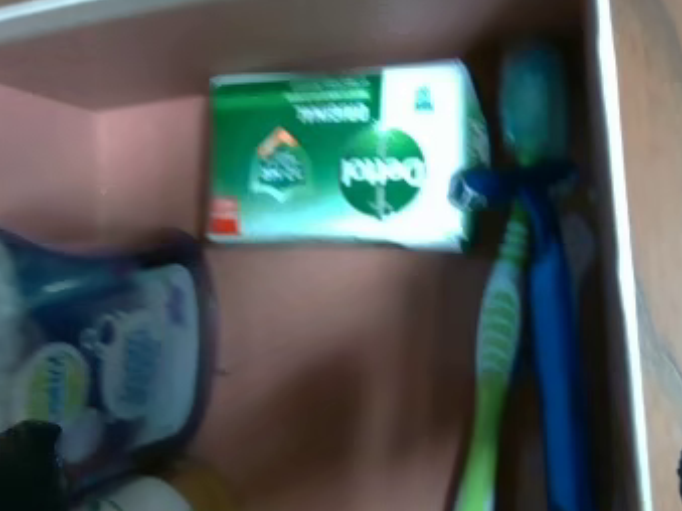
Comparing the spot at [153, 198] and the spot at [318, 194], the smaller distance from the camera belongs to the spot at [318, 194].
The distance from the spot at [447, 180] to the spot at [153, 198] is 4.8 inches.
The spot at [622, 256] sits 4.7 inches from the camera.
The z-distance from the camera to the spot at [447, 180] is 7.5 inches.
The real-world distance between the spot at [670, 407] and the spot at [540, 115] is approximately 3.8 inches.
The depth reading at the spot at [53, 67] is 7.7 inches.
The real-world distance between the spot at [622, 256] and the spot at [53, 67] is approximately 6.6 inches.
